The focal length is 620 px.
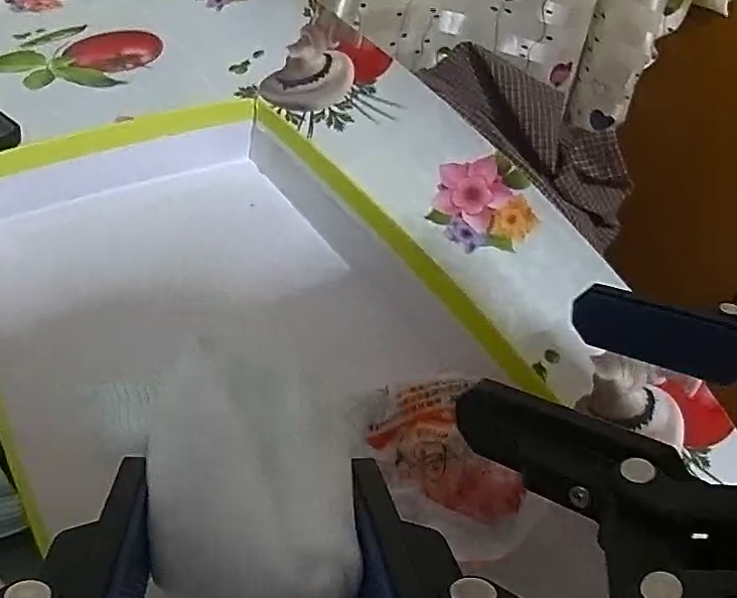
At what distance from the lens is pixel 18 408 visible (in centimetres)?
17.8

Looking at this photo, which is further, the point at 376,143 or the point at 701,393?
the point at 376,143

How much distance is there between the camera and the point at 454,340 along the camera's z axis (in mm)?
226

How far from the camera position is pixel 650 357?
170 mm

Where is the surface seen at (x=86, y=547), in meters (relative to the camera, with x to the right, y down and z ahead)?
(-0.043, 0.039, 0.084)

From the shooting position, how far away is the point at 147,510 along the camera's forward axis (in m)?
0.096

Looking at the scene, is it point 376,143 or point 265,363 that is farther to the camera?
point 376,143

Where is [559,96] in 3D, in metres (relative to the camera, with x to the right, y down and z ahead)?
(0.217, -0.220, 0.636)

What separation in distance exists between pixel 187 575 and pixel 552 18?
77.7 cm

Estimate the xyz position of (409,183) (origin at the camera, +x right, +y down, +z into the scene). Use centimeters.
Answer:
(2.2, -5.8, 31.2)

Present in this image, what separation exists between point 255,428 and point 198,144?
207 millimetres

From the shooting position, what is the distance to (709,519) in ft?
0.307

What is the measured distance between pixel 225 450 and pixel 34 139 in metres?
0.264

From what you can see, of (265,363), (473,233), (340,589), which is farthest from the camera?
(473,233)

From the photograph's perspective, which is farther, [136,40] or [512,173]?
[136,40]

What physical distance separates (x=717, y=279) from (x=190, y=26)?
0.838 meters

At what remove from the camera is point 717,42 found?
2.410ft

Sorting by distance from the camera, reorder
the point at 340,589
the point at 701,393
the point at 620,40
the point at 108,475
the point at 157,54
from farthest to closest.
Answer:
the point at 620,40 > the point at 157,54 > the point at 701,393 > the point at 108,475 > the point at 340,589

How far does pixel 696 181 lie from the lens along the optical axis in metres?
0.839

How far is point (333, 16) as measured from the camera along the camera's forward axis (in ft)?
1.139

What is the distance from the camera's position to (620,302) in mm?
171

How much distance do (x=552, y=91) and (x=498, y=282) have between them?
1.464 ft
